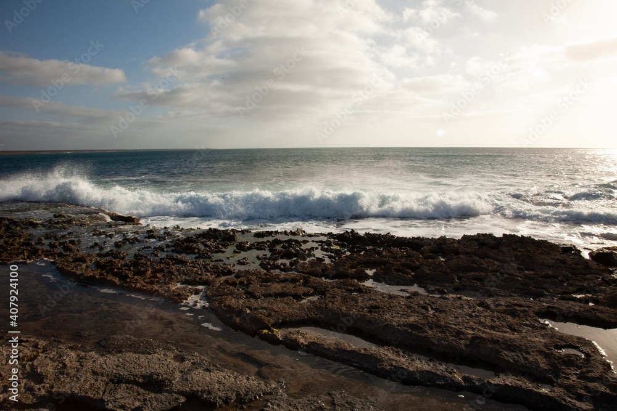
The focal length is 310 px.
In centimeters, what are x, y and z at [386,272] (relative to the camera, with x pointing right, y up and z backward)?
(176, -152, -696)

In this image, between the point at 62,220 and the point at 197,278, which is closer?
the point at 197,278

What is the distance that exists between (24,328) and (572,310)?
8.89m

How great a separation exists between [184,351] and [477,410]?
3586mm

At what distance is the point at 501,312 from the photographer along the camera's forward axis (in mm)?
5176

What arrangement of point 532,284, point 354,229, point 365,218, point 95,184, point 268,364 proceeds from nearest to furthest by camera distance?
point 268,364 → point 532,284 → point 354,229 → point 365,218 → point 95,184

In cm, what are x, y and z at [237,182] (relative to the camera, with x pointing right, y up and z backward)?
(-576, 189, -2494)

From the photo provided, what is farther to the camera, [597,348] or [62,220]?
[62,220]

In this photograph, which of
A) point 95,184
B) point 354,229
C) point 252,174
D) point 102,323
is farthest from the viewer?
point 252,174

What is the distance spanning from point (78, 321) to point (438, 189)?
19.6 m

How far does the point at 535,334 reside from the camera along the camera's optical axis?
4.52 metres

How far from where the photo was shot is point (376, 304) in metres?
5.32

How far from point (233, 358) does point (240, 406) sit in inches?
33.4

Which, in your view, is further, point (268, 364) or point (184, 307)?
point (184, 307)

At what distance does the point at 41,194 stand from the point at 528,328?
24977mm

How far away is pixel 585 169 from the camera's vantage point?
1310 inches

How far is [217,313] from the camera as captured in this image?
521 cm

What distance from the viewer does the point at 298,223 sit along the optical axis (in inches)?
506

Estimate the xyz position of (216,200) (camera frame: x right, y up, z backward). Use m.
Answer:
(-4.69, 0.25, -15.80)

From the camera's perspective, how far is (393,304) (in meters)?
5.35

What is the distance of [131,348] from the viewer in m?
4.12

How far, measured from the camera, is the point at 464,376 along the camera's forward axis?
376 centimetres

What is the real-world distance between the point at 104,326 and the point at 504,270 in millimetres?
7951
